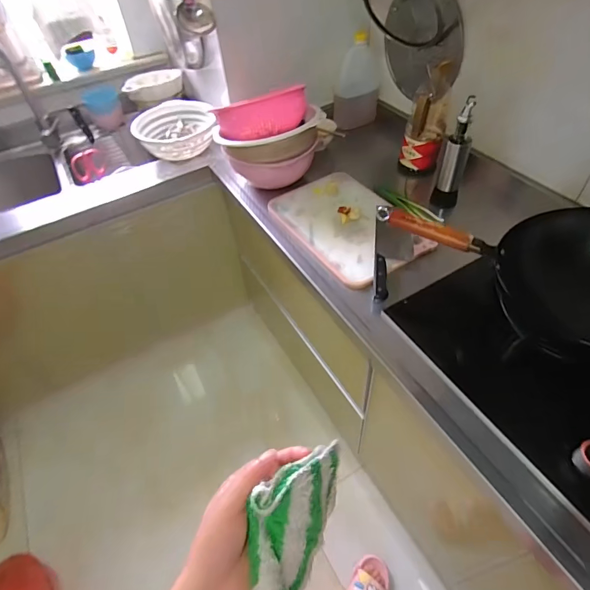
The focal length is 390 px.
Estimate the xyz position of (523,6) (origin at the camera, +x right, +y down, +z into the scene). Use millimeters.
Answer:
(459, -579, 782)

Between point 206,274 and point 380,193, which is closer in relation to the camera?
point 380,193

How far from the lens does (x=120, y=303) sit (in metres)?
1.575

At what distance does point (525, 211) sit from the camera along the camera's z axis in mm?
1004

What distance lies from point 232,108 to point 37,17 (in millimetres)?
727

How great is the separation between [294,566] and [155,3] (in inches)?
50.75

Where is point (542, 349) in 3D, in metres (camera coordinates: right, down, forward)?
(0.411, 0.090, 0.648)

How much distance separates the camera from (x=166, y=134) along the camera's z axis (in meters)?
1.181

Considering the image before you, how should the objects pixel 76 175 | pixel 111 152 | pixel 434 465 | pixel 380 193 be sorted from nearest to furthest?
pixel 380 193
pixel 76 175
pixel 434 465
pixel 111 152

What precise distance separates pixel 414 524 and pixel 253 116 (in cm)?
126.4

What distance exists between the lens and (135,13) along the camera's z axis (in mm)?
1274

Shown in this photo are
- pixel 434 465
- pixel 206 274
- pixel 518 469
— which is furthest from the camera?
pixel 206 274

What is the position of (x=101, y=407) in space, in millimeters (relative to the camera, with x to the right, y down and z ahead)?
(-747, 433, 1509)

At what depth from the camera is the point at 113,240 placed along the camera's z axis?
1.441 metres

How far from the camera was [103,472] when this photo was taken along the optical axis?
1427 millimetres

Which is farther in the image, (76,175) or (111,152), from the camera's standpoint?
(111,152)

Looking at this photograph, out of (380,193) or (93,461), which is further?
(93,461)

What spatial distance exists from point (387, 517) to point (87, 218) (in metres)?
1.381

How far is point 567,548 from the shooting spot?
1.634 ft

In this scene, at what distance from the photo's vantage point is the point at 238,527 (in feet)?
0.989

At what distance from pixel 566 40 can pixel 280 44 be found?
26.14 inches

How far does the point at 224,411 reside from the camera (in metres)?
1.539

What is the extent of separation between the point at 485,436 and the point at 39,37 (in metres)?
1.560
